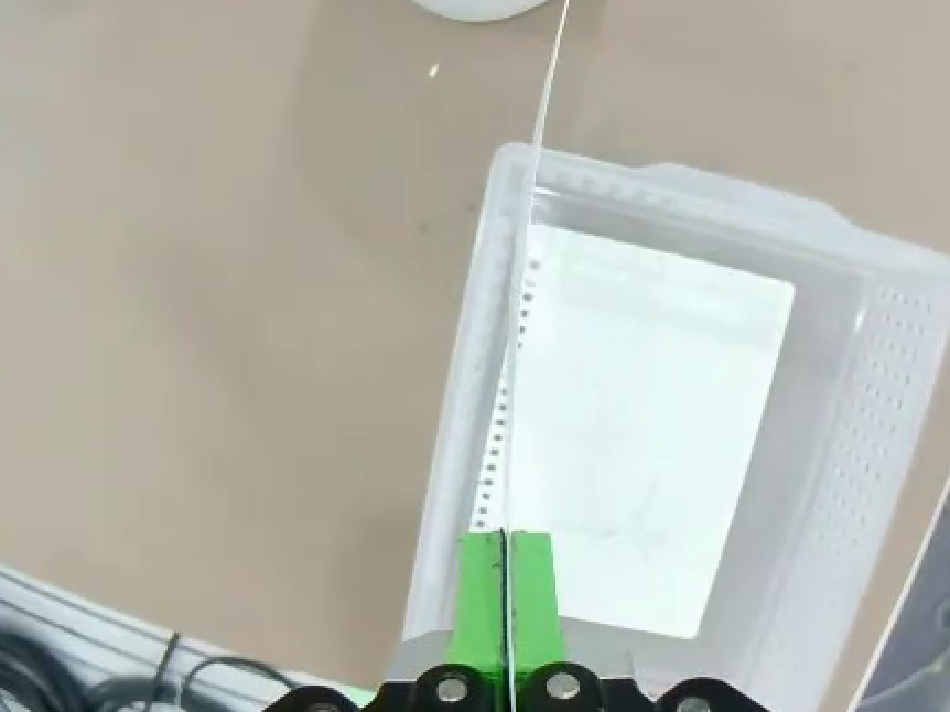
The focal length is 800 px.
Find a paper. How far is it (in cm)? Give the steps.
Pixel: (651, 349)
Opposite edges: (581, 618), (665, 253)
Size in the image = sqrt((665 - 581)^2 + (618 - 253)^2) = 375 px
Actual size ≈ 20.7 cm
Distance from the camera = focal length * actual size / size in the image = 800 * 20.7 / 375 = 44.2 cm
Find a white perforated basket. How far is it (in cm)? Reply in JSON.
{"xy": [876, 296], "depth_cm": 40.2}
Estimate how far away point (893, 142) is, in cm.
39.0
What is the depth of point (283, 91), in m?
0.378
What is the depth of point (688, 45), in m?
0.378
